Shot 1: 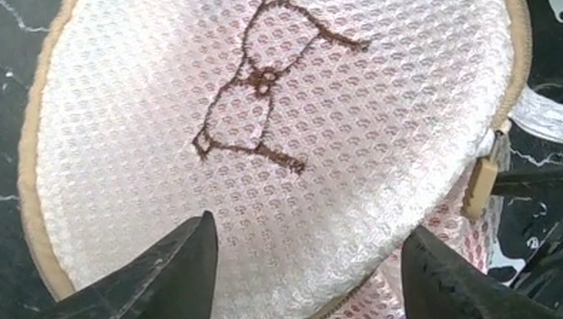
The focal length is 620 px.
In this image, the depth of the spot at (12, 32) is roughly 26 cm.
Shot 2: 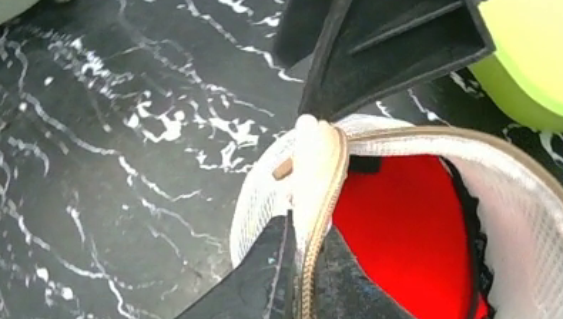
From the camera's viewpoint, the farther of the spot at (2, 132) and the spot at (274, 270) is the spot at (2, 132).
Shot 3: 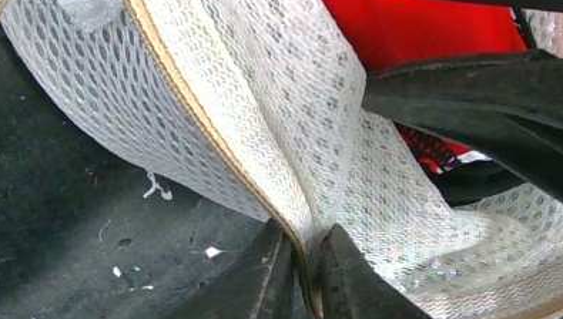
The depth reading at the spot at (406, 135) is 14 cm.
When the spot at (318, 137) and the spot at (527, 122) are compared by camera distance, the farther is the spot at (318, 137).
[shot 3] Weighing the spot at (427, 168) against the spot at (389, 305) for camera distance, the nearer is the spot at (389, 305).
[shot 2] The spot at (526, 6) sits 51 cm from the camera.
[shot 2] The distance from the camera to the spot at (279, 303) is 10 cm.
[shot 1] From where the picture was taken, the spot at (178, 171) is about 18 cm away.
